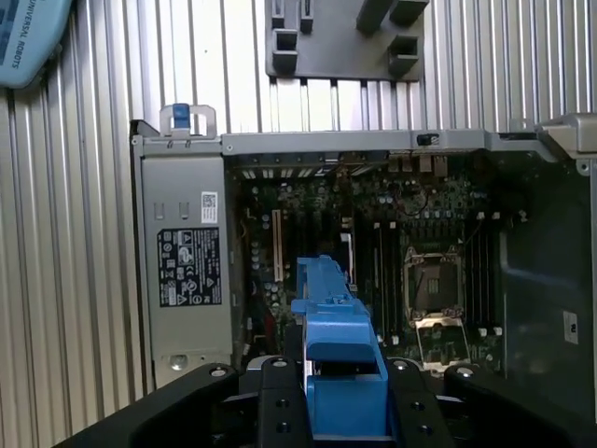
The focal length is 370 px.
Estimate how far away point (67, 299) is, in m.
0.467
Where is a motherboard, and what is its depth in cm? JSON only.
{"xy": [409, 228], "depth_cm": 46.5}
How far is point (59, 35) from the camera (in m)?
0.434
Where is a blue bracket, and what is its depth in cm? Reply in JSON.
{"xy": [347, 405], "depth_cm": 10.5}
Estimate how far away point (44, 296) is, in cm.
46.8
